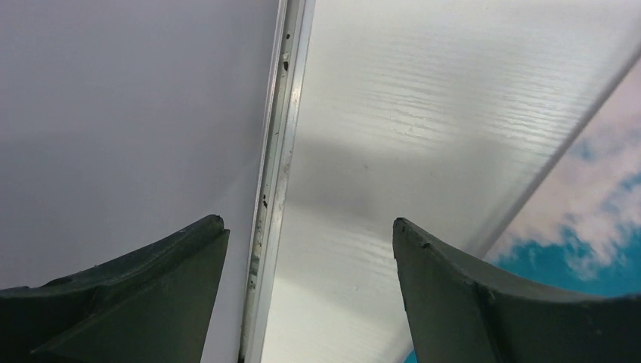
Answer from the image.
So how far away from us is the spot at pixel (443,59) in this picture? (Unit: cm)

14.6

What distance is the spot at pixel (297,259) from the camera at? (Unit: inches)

7.9

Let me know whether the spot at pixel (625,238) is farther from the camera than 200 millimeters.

No

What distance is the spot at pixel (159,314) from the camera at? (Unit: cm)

8.9

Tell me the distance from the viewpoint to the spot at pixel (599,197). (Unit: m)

0.133

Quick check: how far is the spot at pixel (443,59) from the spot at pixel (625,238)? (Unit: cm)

10.6

